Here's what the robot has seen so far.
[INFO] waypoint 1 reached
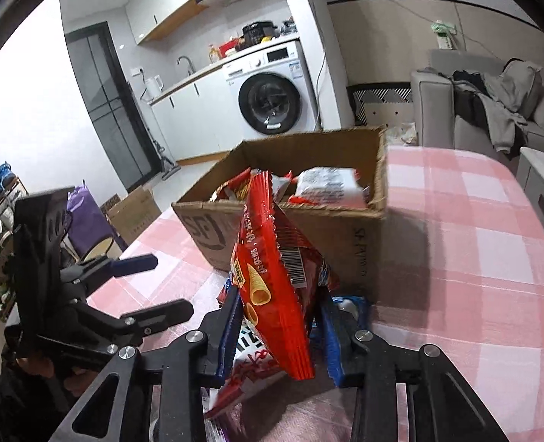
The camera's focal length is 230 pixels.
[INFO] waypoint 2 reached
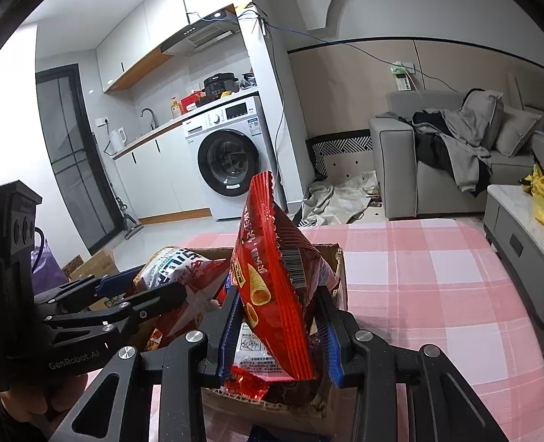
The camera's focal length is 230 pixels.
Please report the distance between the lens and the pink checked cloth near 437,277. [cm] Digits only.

29.0

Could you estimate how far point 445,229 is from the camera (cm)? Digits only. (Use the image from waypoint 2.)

38.5

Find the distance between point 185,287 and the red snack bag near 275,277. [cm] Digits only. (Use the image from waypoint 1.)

25.2

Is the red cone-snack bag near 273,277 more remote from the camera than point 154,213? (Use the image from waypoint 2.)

No.

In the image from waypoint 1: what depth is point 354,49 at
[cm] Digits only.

186.1

